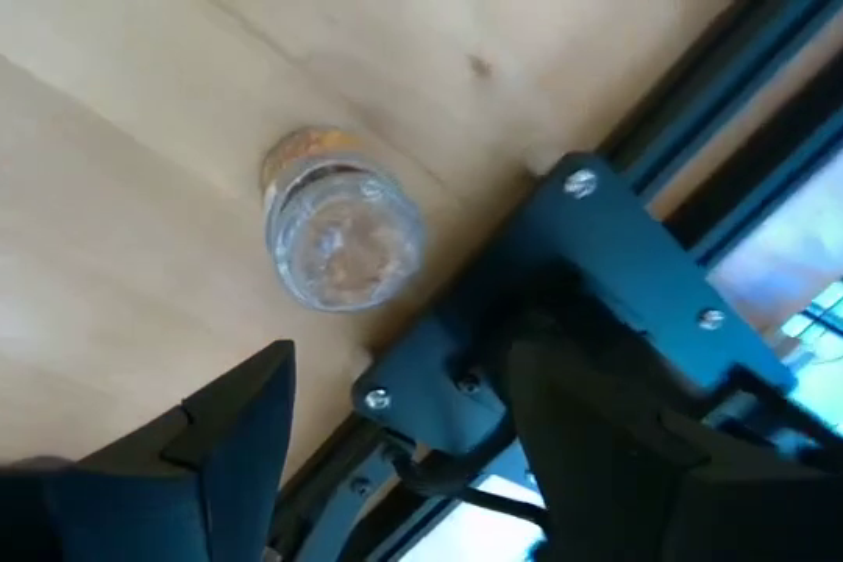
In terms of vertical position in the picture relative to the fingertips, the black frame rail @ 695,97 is further up.
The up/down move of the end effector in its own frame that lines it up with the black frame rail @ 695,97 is 0.05 meters up.
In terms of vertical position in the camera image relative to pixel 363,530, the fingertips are further up.
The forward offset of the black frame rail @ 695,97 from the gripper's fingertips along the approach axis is 0.08 meters.
